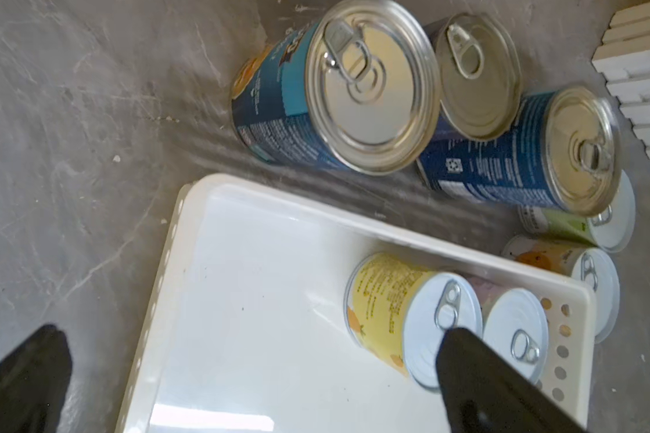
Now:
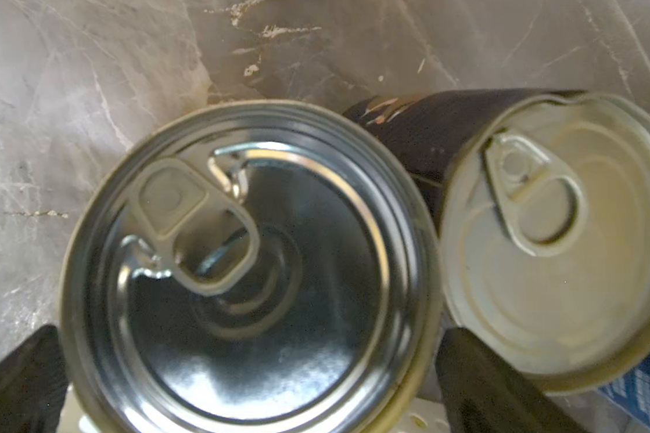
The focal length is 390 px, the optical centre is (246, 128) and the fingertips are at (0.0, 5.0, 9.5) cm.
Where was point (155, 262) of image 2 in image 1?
[335, 65]
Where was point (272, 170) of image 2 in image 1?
[373, 30]
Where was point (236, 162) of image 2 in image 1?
[360, 24]
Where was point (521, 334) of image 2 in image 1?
[465, 117]
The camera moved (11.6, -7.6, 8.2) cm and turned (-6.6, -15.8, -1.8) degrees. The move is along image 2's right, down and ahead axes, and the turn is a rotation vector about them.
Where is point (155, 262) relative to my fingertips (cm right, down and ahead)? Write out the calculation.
Match in image 1: (335, 65)
Lens distortion: small
With the camera's turn undone = (335, 65) rotated by (6.6, 15.8, 1.8) degrees = (467, 13)
Shift in x = 467 - 155 = 312 px
Pixels from centre = 467 - 246 = 221 px
Depth = (focal length × move right - pixels from centre × move ahead) / shift = (390 × 11.6 - 221 × 8.2) / 312 = (4524 - 1812.2) / 312 = 2711.8 / 312 = 8.7 cm
Right of the camera ≈ -2.0 cm
Down from the camera ≈ 2.8 cm
From the fingertips = (right, down, depth) - fingertips = (-2.0, 2.8, 8.7) - (0.0, 5.0, 9.5) = (-2.0, -2.2, -0.8) cm
Is that point where the fingertips would close? no
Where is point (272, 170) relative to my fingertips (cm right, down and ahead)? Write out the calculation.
Match in image 1: (373, 30)
Lens distortion: small
With the camera's turn undone = (373, 30) rotated by (6.6, 15.8, 1.8) degrees = (521, -32)
Shift in x = 521 - 272 = 249 px
Pixels from centre = 521 - 246 = 275 px
Depth = (focal length × move right - pixels from centre × move ahead) / shift = (390 × 11.6 - 275 × 8.2) / 249 = (4524 - 2255) / 249 = 2269 / 249 = 9.1 cm
Right of the camera = (x - centre x) × depth / focal length = (272 - 246) × 9.1 / 390 = 0.6 cm
Down from the camera = (y - centre y) × depth / focal length = (170 - 128) × 9.1 / 390 = 1.0 cm
From the fingertips = (right, down, depth) - fingertips = (0.6, 1.0, 9.1) - (0.0, 5.0, 9.5) = (0.6, -4.0, -0.4) cm
Is that point where the fingertips would close? no
